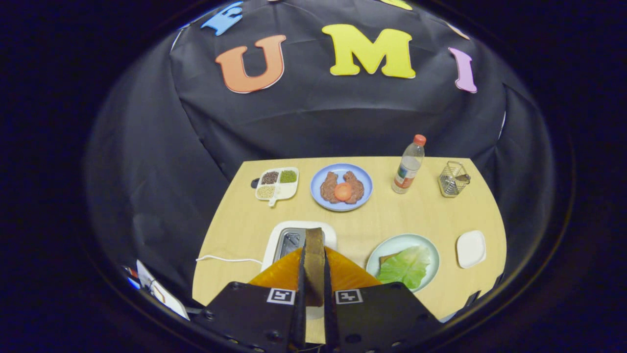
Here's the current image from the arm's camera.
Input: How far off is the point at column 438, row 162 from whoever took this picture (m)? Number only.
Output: 0.558
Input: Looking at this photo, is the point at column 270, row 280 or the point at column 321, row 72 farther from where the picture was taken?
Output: point at column 321, row 72
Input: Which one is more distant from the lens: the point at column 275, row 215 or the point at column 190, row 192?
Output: point at column 190, row 192
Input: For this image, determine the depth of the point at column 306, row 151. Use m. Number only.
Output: 0.768
